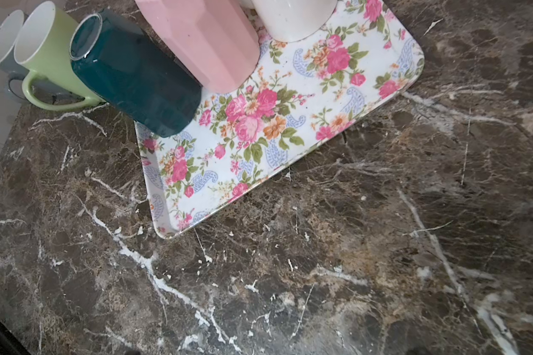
<question>Compared with the right side of the image, does the left side show more or less of the dark teal mug?
[a] less
[b] more</question>
<answer>[b] more</answer>
<question>If this photo were cut into a left photo and a right photo, which one, right or left, would the dark teal mug mostly fit into?
[a] right
[b] left</question>
<answer>[b] left</answer>
